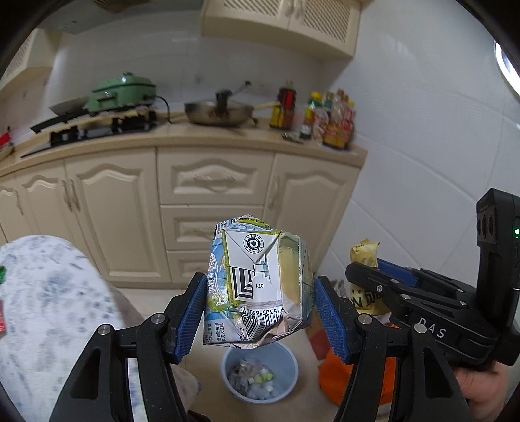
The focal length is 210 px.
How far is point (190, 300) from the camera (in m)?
0.090
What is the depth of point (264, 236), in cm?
12.1
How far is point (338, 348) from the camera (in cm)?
7.1
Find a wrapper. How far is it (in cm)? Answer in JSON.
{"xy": [260, 289], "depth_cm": 10.5}
